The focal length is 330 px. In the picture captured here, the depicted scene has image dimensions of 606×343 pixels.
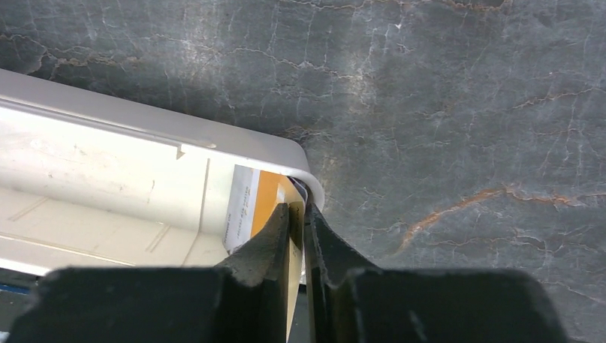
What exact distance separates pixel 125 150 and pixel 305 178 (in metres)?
0.133

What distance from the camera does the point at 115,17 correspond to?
18.0cm

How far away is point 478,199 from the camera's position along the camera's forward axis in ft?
0.714

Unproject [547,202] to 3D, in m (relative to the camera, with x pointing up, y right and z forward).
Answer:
(-0.021, 0.164, 0.217)

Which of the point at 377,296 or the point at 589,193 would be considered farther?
the point at 589,193

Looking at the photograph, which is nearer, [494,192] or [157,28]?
[157,28]

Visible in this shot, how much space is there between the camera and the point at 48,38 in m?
0.186

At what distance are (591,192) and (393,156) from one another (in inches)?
5.28

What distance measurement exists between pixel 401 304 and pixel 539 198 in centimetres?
23.6

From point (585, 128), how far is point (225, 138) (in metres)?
0.213

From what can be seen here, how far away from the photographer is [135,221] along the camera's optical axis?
22.0cm

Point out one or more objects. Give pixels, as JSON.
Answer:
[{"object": "tan card", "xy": [293, 240]}]

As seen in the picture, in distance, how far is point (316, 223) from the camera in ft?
0.380

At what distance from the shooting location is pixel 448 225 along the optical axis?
22.7 centimetres

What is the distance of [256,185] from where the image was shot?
0.629ft

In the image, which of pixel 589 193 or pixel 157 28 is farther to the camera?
pixel 589 193

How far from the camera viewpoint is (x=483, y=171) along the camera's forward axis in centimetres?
20.9

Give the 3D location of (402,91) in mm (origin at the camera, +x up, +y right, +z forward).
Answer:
(47, 58, 191)
